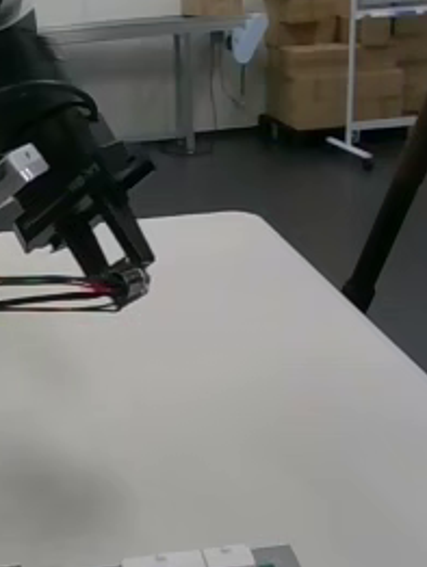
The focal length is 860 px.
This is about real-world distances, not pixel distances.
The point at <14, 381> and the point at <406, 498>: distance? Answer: Measured point to point, the point at <14, 381> and the point at <406, 498> are 0.38 m apart.
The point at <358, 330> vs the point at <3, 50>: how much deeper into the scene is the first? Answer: Relative to the point at <3, 50>, the point at <358, 330> is further back by 0.26 m.
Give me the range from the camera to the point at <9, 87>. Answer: Measured from the camera, the point at <9, 87> is 0.62 m away.
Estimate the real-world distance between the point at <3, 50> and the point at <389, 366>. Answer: Measured in 3D, the distance from the point at <3, 50> to the point at <389, 366> is 0.45 m.
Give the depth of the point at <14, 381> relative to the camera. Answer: As far as I can tell, the point at <14, 381> is 0.80 m from the camera.
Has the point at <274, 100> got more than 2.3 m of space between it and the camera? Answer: yes
